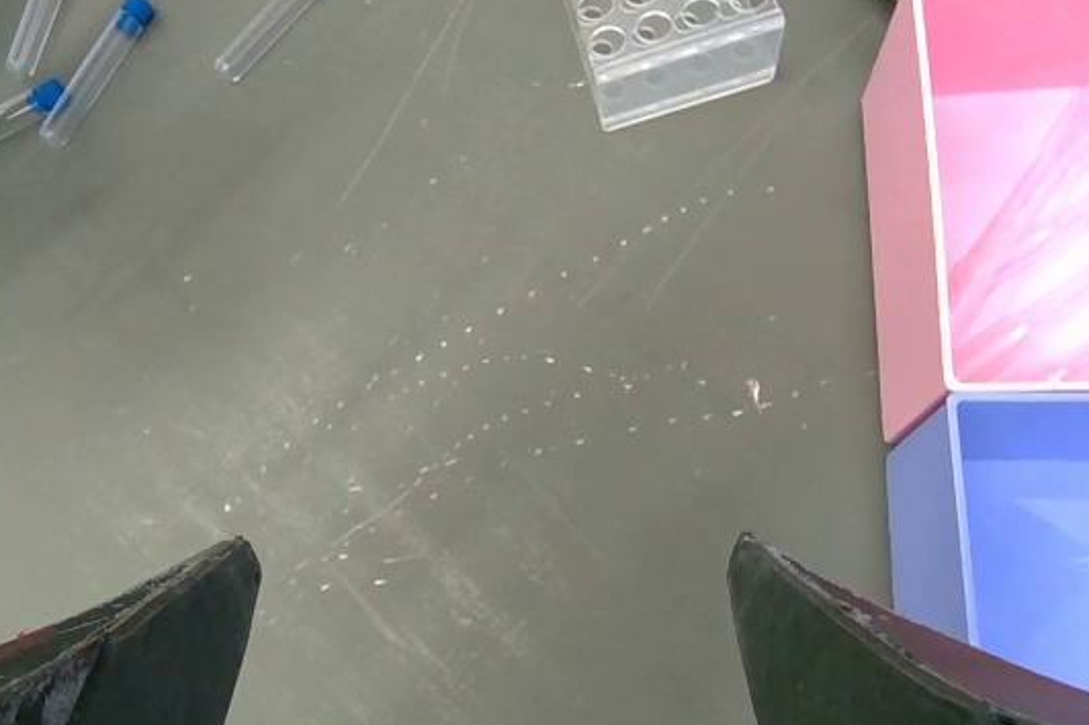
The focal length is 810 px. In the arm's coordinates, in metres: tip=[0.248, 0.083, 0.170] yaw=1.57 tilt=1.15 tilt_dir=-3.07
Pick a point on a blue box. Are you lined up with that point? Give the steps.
Blue box: pixel (1028, 498)
Where the gripper would land if it went straight down: (565, 620)
Error right in the image: about 0.165 m
Error up in the image: about 0.039 m
Image right, in the arm's axes = (cos(yaw), sin(yaw)) = (cos(1.57), sin(1.57)) = (0.001, 1.000)
Image up, in the arm's axes = (-sin(yaw), cos(yaw)) = (-1.000, 0.001)
Move = error right * image right + error up * image up = 0.165 * (0.001, 1.000) + 0.039 * (-1.000, 0.001) = (-0.039, 0.165) m
Goal = tip + move = (0.248, 0.083) + (-0.039, 0.165) = (0.209, 0.248) m
Distance to move = sqrt((-0.039)^2 + 0.165^2) = 0.170 m
Lined up (within 0.02 m)? 0.170 >= 0.02, so no
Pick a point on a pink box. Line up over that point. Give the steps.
Pink box: pixel (1014, 103)
Where the gripper would land if it went straight down: (565, 620)
Error right in the image: about 0.183 m
Error up in the image: about 0.196 m
Image right, in the arm's axes = (cos(yaw), sin(yaw)) = (cos(1.57), sin(1.57)) = (0.001, 1.000)
Image up, in the arm's axes = (-sin(yaw), cos(yaw)) = (-1.000, 0.001)
Move = error right * image right + error up * image up = 0.183 * (0.001, 1.000) + 0.196 * (-1.000, 0.001) = (-0.196, 0.183) m
Goal = tip + move = (0.248, 0.083) + (-0.196, 0.183) = (0.052, 0.266) m
Distance to move = sqrt((-0.196)^2 + 0.183^2) = 0.268 m
Lined up to begin with (within 0.02 m)? 0.268 >= 0.02, so no
